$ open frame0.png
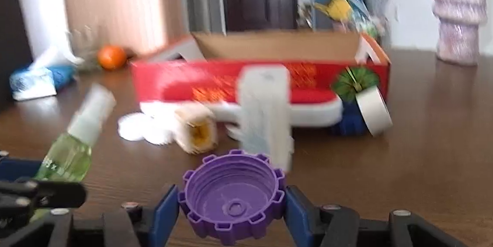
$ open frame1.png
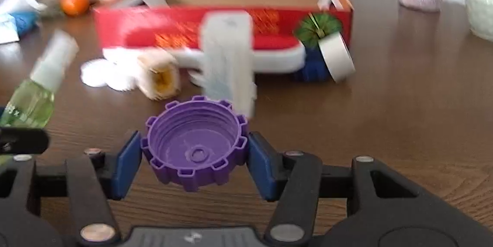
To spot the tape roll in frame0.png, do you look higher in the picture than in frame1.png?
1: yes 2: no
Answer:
2: no
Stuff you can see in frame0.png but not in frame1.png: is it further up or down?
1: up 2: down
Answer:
1: up
